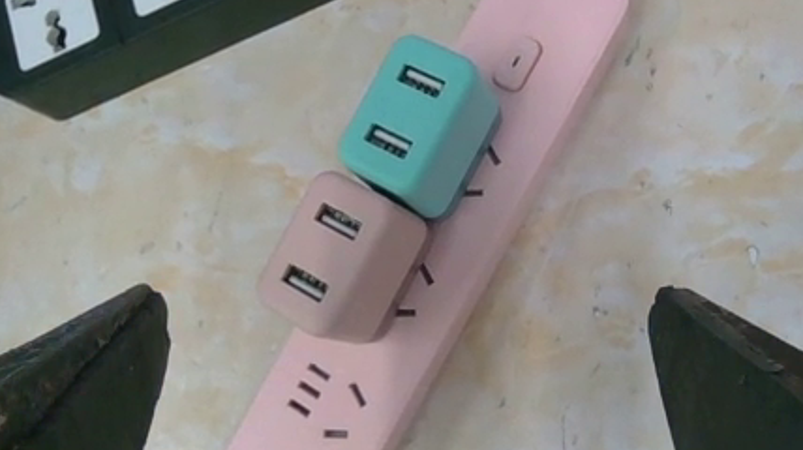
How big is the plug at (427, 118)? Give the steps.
True size ≈ 4.1 cm
Opposite edges: (386, 194), (463, 54)
Apparent size = √((463 − 386)² + (194 − 54)²) = 160 px
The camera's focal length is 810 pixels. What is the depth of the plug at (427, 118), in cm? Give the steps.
Depth = focal length × true size ÷ apparent size = 810 × 4.1 ÷ 160 = 20.8 cm
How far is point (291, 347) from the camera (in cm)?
25.4
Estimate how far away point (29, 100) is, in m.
0.300
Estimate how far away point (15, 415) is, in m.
0.093
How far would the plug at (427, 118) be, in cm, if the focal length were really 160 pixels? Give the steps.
Depth = focal length × true size ÷ apparent size = 160 × 4.1 ÷ 160 = 4.1 cm
